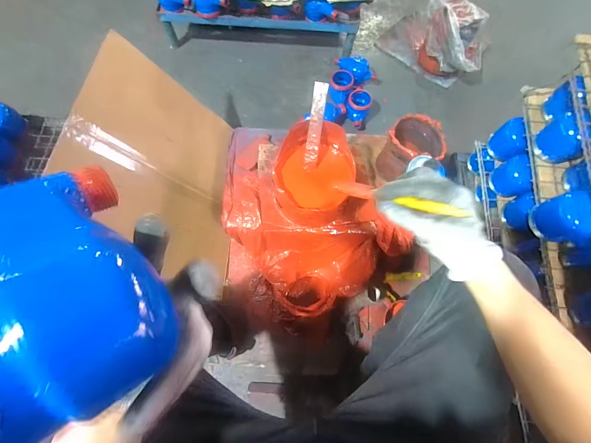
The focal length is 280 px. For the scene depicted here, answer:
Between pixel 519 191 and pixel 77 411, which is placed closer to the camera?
pixel 77 411

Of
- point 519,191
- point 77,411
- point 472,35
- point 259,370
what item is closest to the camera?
point 77,411

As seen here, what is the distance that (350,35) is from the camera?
40.46 inches

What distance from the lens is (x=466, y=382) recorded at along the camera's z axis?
0.37 m

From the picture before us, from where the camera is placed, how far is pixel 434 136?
57.9 cm

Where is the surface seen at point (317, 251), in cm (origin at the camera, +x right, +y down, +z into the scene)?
(5.3, 7.4, 69.3)

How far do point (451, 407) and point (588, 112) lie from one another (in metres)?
0.56

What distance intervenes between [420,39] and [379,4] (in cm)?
25.4

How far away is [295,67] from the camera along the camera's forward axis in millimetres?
1132

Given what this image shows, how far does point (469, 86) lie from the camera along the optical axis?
43.25 inches

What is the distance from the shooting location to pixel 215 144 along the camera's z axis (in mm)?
840

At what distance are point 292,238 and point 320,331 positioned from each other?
29.6cm

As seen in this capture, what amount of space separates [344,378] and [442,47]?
3.559 feet

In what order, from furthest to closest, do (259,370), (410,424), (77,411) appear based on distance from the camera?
(259,370), (410,424), (77,411)

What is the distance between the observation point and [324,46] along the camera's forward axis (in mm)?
1069

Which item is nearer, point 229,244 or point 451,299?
point 451,299

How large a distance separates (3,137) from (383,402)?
1.12 metres

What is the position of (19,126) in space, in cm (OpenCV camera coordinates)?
(-78.9, -27.1, 80.1)

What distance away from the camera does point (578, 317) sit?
1.627 feet

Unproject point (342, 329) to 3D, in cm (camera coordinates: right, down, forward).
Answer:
(12.9, 29.5, 76.9)

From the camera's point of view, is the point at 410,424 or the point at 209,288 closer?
the point at 209,288

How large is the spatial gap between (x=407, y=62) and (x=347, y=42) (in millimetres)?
252

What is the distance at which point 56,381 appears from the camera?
0.356 feet
